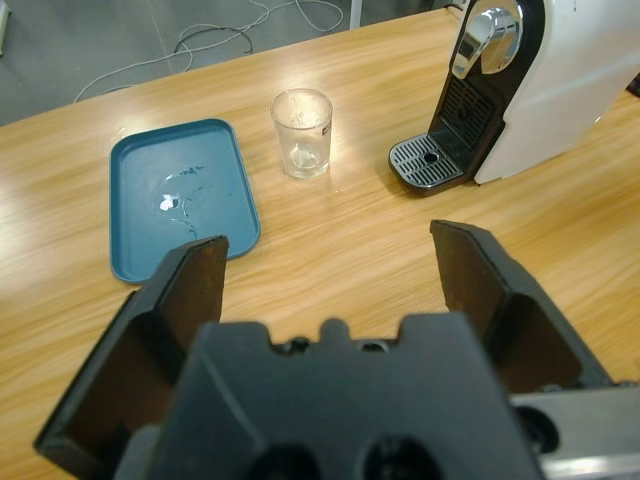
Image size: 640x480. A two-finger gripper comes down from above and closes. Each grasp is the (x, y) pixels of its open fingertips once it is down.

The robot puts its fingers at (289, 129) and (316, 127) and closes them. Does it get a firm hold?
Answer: No

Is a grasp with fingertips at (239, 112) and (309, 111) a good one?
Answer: No

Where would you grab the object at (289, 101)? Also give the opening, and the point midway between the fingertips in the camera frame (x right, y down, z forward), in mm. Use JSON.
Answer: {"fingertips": [[266, 131], [339, 127]], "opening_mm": 90, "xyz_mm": [-29, -162, 370]}

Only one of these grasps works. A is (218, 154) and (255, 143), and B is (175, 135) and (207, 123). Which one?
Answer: A

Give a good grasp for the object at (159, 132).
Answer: [[100, 201], [129, 196]]

